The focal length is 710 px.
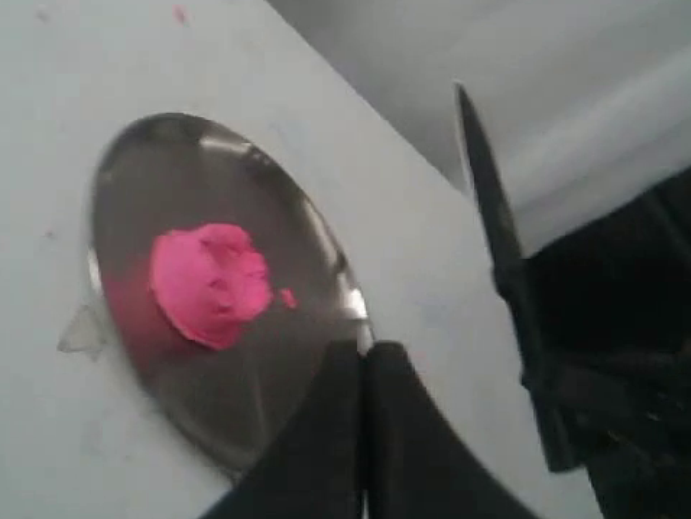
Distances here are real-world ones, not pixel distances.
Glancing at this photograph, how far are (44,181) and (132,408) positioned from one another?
128 millimetres

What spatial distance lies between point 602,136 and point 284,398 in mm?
715

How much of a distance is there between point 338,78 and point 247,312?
500 mm

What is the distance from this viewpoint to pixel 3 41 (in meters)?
0.40

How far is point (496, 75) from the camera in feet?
2.96

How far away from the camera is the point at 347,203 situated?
687 millimetres

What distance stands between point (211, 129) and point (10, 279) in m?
0.22

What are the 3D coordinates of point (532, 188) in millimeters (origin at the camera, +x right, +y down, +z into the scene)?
(279, -106, 1054)

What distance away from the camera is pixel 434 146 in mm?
989

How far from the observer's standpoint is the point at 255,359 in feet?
1.49

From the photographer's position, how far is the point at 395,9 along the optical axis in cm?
82.2

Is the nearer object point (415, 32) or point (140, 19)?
point (140, 19)

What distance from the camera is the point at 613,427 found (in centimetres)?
36.8

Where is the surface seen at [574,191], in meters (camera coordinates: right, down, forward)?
(0.345, -0.102, 1.065)

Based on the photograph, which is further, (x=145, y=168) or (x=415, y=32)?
(x=415, y=32)

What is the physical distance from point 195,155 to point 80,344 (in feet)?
0.59

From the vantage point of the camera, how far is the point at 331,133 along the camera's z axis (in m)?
0.74

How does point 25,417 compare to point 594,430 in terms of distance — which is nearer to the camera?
point 25,417

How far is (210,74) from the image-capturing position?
0.58m

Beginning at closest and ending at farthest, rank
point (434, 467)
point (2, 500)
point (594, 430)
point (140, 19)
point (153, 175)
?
point (434, 467), point (2, 500), point (594, 430), point (153, 175), point (140, 19)

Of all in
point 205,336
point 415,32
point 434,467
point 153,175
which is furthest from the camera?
point 415,32

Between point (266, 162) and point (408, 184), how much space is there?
346 mm

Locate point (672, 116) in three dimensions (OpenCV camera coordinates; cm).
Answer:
(45.2, -19.8, 97.1)
